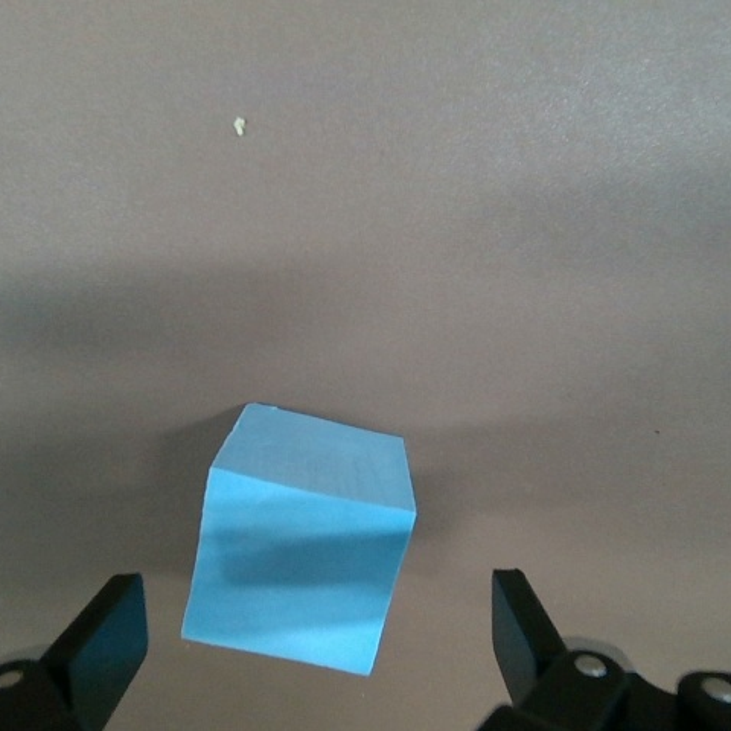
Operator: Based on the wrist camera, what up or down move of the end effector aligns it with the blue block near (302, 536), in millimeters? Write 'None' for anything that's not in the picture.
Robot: 12 mm up.
